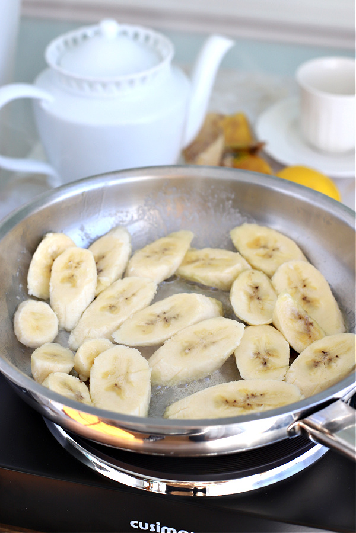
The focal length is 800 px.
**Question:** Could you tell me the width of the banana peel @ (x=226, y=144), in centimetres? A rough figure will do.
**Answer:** 7

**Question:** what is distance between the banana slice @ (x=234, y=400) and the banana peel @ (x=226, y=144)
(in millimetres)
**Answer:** 355

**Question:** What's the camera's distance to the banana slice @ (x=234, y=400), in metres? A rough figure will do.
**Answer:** 0.55

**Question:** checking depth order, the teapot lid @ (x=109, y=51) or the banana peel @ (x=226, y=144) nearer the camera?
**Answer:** teapot lid

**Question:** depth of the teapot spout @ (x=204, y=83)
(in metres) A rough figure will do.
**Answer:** 0.76

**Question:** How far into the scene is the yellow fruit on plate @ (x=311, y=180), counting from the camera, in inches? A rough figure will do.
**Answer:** 28

